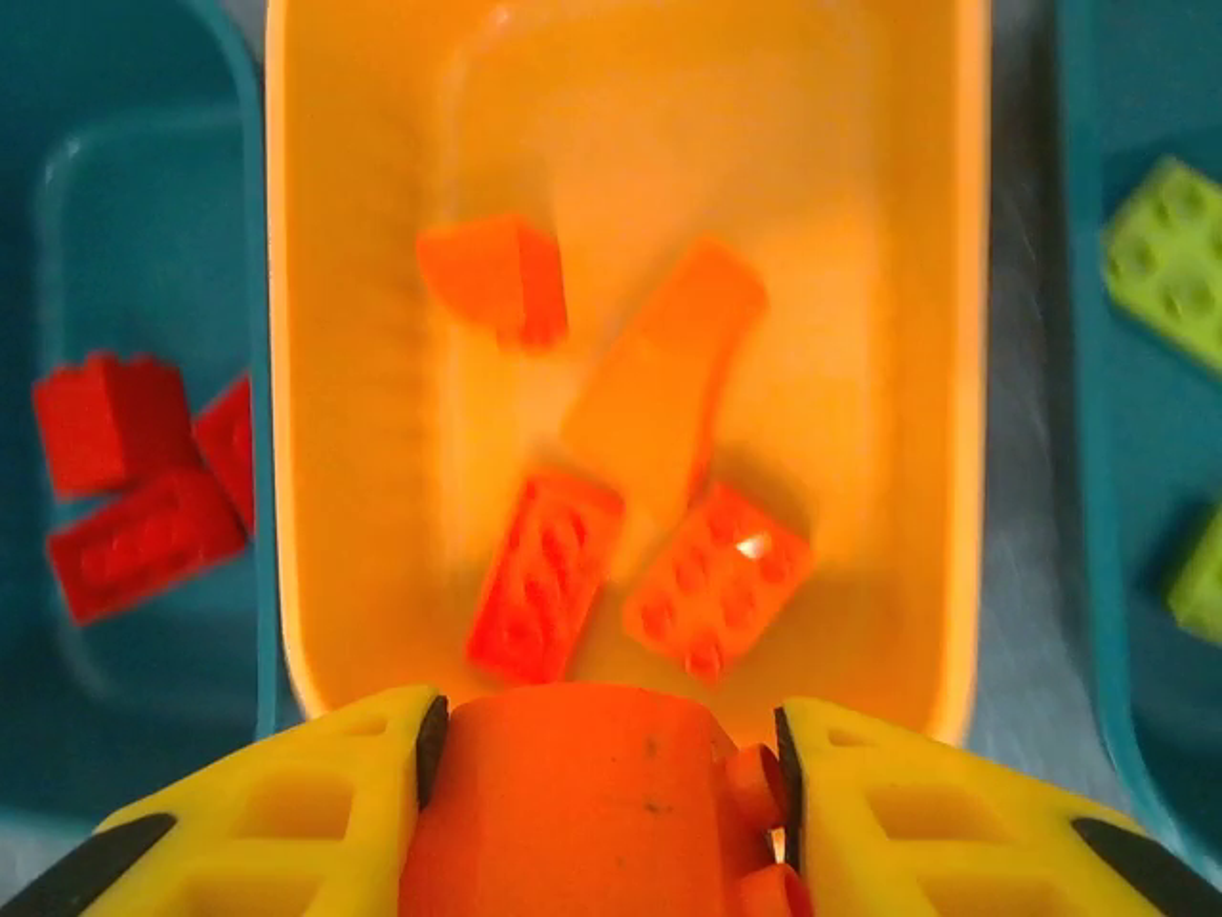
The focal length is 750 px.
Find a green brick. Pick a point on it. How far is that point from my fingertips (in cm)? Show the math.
Where the fingertips would meet: at (621, 733), depth ≈ 9.3 cm
Green brick: at (1165, 237), depth ≈ 18.2 cm
Forward = object depth - fingertip depth = 18.2 - 9.3 = 8.9 cm
Right of the fingertips ≈ 13.4 cm
Down from the fingertips ≈ -8.8 cm
Total distance = √(forward² + right² + down²) = √(8.9² + 13.4² + (-8.8)²) = 18.3 cm
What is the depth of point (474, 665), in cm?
23.0
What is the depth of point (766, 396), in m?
0.22
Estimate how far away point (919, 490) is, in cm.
18.3
